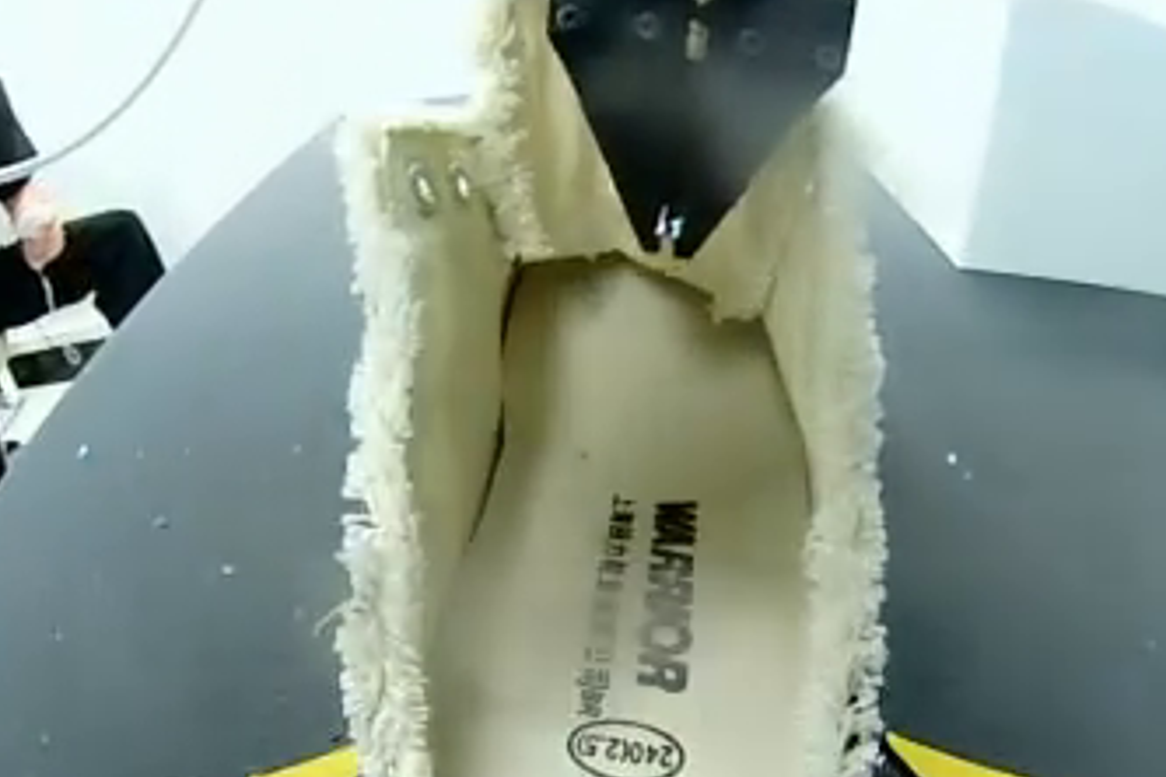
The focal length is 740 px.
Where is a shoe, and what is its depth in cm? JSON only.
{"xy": [618, 544], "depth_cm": 12.4}
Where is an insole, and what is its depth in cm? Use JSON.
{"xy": [618, 642], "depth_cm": 11.3}
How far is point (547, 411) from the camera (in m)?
0.138
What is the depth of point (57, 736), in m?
0.125
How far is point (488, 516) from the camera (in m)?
0.128
